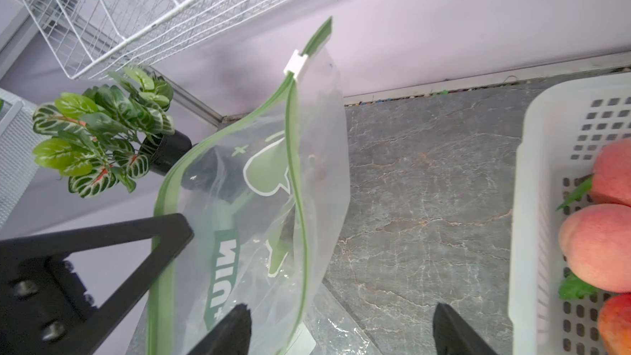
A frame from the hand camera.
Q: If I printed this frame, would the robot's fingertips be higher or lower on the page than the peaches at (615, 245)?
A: The robot's fingertips are lower in the frame.
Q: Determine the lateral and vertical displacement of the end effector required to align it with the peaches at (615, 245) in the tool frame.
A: Shift 21.8 cm right and 3.9 cm down.
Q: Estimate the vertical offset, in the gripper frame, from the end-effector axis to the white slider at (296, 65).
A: It's 8.3 cm up.
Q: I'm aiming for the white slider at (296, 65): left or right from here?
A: Confirmed: left.
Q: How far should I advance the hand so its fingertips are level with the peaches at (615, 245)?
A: 8.9 cm along the approach axis.
